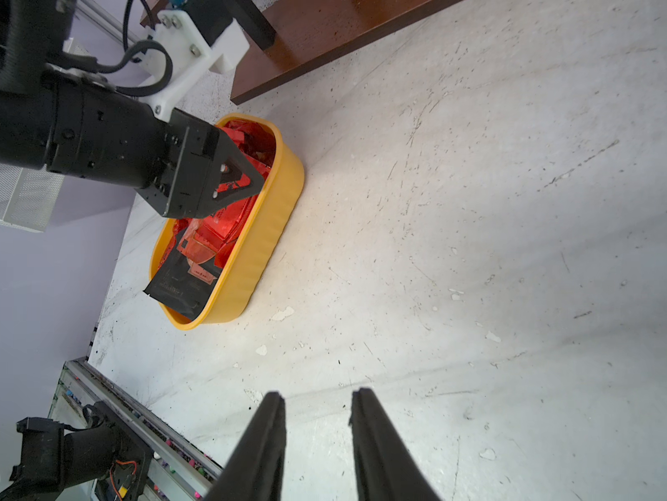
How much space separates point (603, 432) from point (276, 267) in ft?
0.96

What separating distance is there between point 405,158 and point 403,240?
0.08 metres

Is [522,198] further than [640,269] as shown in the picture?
Yes

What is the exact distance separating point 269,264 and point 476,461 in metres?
0.26

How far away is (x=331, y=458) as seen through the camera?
256mm

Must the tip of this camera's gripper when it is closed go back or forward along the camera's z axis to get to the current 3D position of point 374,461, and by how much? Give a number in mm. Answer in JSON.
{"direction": "back", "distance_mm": 23}

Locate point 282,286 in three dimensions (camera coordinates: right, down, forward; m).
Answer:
(-0.062, 0.040, 0.330)

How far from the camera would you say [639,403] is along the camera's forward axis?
176 millimetres

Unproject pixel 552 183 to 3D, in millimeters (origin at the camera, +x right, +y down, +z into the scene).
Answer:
(162, -46, 220)

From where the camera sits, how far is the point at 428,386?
0.759 feet

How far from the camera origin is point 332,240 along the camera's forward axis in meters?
0.31

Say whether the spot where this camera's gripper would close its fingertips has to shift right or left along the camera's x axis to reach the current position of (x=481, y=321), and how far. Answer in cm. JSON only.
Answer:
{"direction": "right", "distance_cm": 11.8}

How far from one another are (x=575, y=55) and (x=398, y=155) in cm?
14.7

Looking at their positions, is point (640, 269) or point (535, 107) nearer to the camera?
point (640, 269)

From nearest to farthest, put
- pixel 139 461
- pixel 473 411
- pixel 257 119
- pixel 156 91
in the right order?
pixel 156 91 < pixel 473 411 < pixel 257 119 < pixel 139 461

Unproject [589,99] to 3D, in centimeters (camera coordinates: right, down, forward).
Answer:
(18.8, -10.4, 21.9)

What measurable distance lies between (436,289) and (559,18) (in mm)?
233

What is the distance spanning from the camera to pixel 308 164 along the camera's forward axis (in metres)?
0.35

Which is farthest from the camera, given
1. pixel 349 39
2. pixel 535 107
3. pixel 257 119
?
pixel 349 39

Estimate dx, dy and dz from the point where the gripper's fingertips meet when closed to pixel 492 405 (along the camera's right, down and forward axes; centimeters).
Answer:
(11.8, 5.3, 11.3)

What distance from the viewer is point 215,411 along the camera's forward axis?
0.34m

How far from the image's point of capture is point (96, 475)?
38.5 cm

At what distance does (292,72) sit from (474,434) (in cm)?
43.8

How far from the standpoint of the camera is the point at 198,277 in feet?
1.05

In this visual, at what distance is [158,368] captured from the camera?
16.55 inches

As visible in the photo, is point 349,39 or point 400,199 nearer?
point 400,199

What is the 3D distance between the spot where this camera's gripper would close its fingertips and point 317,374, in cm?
19.7
